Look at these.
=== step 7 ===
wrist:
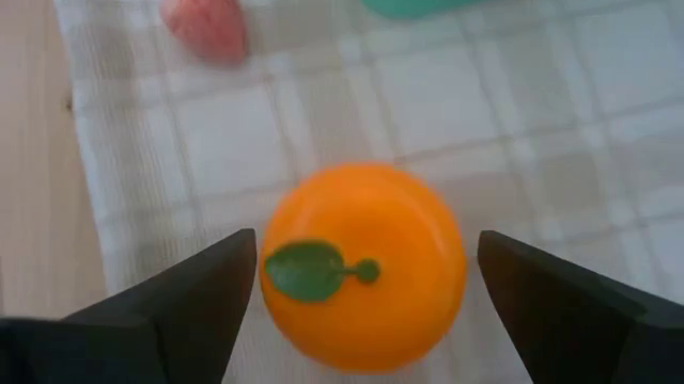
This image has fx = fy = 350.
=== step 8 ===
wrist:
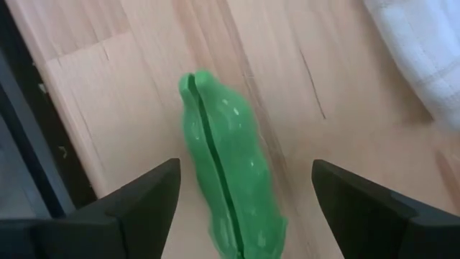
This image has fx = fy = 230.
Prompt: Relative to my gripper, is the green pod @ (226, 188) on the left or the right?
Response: left

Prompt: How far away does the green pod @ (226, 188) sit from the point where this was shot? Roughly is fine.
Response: around 9 centimetres

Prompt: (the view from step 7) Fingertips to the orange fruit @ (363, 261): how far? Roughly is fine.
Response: around 4 centimetres

